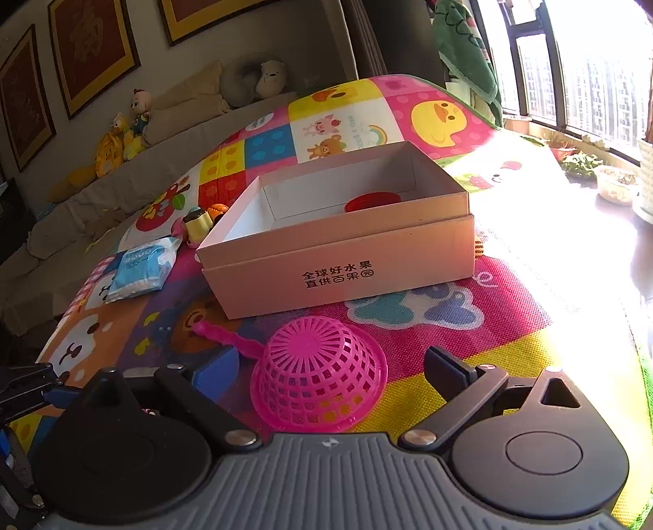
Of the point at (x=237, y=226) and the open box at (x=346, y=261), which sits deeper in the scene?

point at (x=237, y=226)

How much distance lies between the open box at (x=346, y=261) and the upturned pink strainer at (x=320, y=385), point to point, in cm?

9.3

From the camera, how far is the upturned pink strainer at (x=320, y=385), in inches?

5.5

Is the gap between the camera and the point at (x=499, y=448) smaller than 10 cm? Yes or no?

yes

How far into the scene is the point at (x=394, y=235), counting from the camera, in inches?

7.7

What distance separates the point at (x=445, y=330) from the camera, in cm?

18.0

